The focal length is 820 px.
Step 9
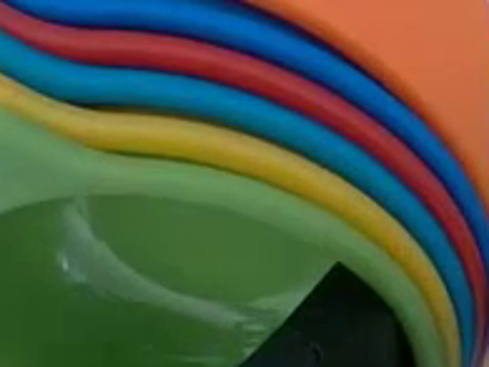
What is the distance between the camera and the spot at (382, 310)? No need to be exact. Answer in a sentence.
In this image, the depth of the spot at (382, 310) is roughly 8 cm.
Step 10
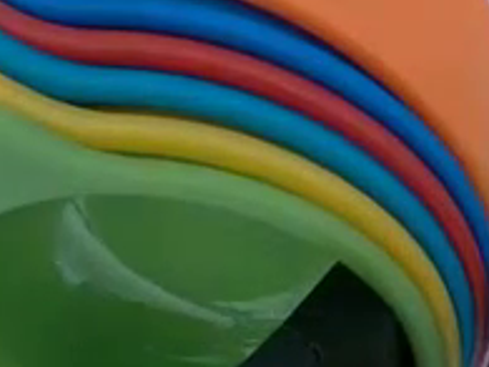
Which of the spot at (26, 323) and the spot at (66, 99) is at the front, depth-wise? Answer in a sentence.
Between the spot at (26, 323) and the spot at (66, 99), the one that comes first in depth is the spot at (66, 99).
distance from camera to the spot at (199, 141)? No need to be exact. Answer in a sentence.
The photo places the spot at (199, 141) at a depth of 8 cm.
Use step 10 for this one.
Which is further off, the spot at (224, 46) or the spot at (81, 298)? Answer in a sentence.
Of the spot at (224, 46) and the spot at (81, 298), the one with the larger depth is the spot at (81, 298).
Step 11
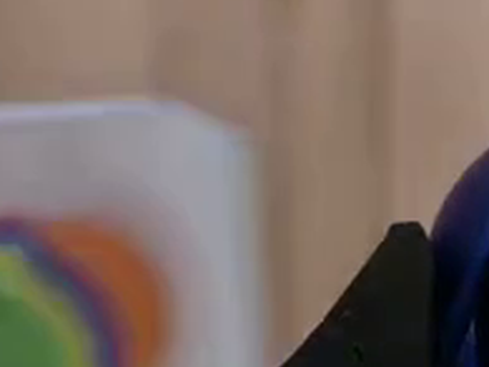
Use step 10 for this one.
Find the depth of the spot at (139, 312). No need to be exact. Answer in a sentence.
Relative to the camera, the spot at (139, 312) sits at a depth of 12 cm.
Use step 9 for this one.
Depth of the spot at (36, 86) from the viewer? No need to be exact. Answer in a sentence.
The camera sees the spot at (36, 86) at a depth of 8 cm.
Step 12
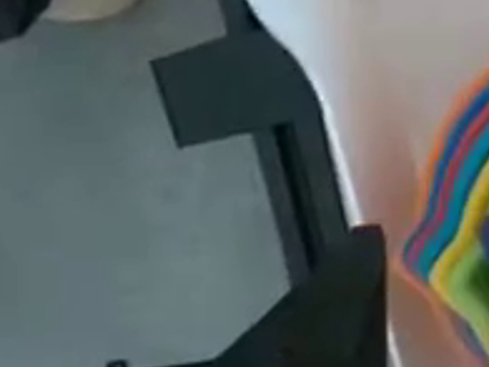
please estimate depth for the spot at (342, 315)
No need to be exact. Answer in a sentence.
The distance between the lens and the spot at (342, 315) is 8 cm.
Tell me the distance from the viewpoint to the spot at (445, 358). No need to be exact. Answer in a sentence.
Measured from the camera, the spot at (445, 358) is 17 cm away.
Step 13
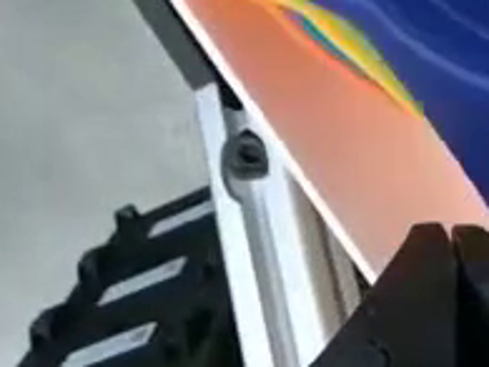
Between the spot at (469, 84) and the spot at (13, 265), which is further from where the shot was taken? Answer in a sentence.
Of the spot at (13, 265) and the spot at (469, 84), the one with the larger depth is the spot at (13, 265).
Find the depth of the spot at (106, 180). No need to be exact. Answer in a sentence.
The distance from the camera to the spot at (106, 180) is 113 cm.
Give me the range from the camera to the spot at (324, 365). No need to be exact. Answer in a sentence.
Along the camera's viewing axis, the spot at (324, 365) is 7 cm out.
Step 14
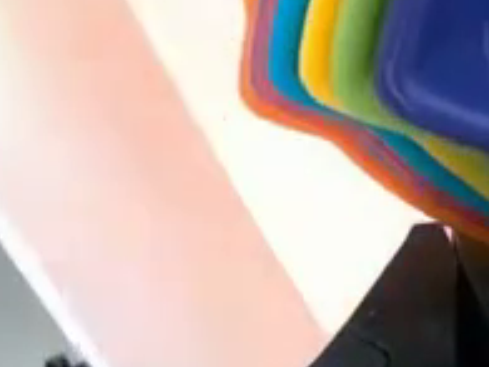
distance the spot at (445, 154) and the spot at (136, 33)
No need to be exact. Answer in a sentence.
Measured point to point, the spot at (445, 154) and the spot at (136, 33) are 7 cm apart.
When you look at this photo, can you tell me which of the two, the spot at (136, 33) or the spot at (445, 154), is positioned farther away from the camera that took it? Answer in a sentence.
Measured from the camera, the farther of the spot at (136, 33) and the spot at (445, 154) is the spot at (136, 33).
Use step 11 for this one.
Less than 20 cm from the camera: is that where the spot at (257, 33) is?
no
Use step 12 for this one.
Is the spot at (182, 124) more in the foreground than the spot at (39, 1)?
yes
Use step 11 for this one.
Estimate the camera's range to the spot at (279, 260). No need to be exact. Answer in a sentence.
The distance from the camera to the spot at (279, 260) is 33 cm.
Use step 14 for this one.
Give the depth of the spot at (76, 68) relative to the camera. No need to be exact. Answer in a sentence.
From where the picture was taken, the spot at (76, 68) is about 13 cm away.
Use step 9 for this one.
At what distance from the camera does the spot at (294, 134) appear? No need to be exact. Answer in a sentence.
The distance from the camera to the spot at (294, 134) comes out to 8 cm.
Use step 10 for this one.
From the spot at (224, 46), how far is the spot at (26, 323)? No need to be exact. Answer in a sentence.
From the spot at (224, 46) to the spot at (26, 323) it is 5 cm.
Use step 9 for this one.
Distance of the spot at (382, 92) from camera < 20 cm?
yes
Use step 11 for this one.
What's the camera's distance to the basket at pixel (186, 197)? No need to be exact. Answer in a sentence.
Looking through the camera, the basket at pixel (186, 197) is about 33 cm away.
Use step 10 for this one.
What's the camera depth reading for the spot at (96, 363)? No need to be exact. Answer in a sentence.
The depth of the spot at (96, 363) is 12 cm.
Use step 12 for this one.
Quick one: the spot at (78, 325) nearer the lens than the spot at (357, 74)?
no
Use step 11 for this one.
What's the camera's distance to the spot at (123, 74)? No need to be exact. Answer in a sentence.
From where the picture was taken, the spot at (123, 74) is about 33 cm away.
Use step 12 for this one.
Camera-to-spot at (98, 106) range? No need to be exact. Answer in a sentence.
The spot at (98, 106) lies at roughly 104 cm from the camera.
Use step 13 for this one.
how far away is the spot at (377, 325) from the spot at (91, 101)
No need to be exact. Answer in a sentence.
The distance from the spot at (91, 101) to the spot at (377, 325) is 102 cm.
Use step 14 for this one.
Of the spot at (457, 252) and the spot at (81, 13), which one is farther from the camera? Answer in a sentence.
Of the two, the spot at (81, 13) and the spot at (457, 252), the farther is the spot at (81, 13).
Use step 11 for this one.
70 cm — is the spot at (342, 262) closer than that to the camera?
yes
